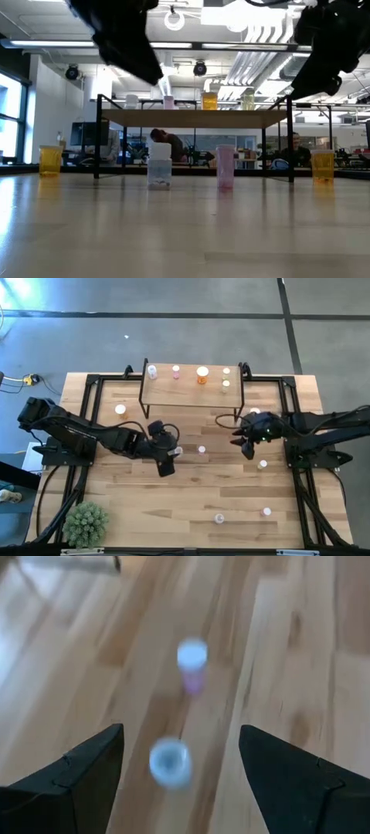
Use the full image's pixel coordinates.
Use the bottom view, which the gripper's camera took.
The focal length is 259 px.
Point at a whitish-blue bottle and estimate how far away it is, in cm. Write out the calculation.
Position in the image: (170, 762)
Edges: (149, 763), (191, 763)
Size in pixels = 191 − 149 = 42 px
Actual size ≈ 3.1 cm
Depth = focal length × actual size ÷ size in pixels = 259 × 3.1 ÷ 42 = 19.1 cm
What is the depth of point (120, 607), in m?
0.340
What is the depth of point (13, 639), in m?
0.341
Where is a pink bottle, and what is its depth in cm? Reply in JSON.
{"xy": [191, 666], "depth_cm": 22.2}
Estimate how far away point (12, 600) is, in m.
0.372
